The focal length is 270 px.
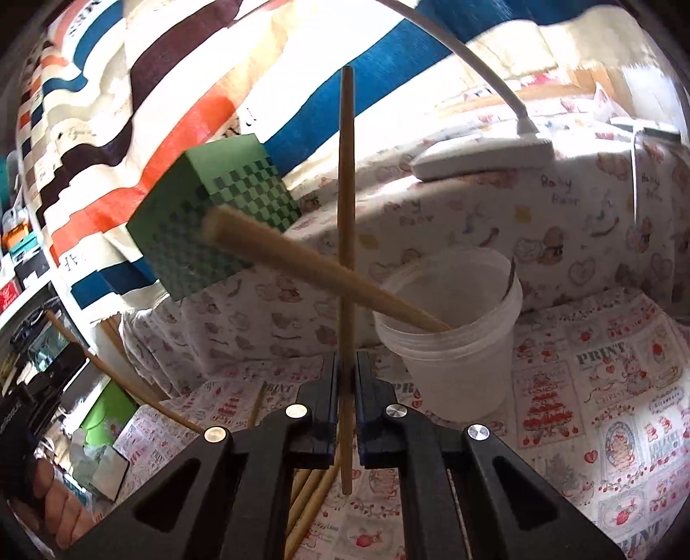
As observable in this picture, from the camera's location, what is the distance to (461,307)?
19.4 cm

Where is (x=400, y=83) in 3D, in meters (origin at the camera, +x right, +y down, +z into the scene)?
(0.061, -0.229, 0.223)

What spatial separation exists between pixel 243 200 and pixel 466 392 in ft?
0.850

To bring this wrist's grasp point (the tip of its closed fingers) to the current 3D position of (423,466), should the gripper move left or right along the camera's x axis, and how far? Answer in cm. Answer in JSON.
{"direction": "right", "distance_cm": 1.9}

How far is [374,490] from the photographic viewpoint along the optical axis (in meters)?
0.153

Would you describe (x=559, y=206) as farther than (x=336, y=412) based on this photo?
Yes

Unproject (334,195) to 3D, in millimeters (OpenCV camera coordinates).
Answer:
(-14, -120, 317)

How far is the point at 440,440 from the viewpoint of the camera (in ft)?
0.220

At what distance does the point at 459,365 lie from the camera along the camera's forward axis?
0.436 ft

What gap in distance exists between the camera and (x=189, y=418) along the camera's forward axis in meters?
0.332

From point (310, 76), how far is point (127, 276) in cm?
45.4

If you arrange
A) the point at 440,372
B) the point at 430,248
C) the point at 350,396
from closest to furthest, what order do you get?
the point at 350,396 < the point at 440,372 < the point at 430,248

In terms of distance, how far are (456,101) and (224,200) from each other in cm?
26.9

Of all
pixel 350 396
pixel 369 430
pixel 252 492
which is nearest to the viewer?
pixel 252 492

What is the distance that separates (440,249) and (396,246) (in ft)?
0.123

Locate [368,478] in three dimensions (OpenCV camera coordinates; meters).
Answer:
(0.018, 0.142, 0.163)

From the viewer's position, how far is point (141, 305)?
15.32 inches

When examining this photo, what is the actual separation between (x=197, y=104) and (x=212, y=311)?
301 mm

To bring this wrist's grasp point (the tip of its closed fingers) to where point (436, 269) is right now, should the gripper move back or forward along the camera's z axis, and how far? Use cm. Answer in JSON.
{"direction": "forward", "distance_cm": 6.5}

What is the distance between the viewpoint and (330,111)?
0.866 ft

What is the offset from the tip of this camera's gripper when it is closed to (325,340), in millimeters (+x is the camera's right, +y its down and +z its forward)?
(-25, 22, 179)

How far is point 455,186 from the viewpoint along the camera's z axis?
0.181m

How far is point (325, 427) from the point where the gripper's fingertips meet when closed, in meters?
0.056

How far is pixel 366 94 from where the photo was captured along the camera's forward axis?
24.1 cm

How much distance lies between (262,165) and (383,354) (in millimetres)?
263

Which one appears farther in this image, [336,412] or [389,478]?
[389,478]

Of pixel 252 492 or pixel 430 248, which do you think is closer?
pixel 252 492
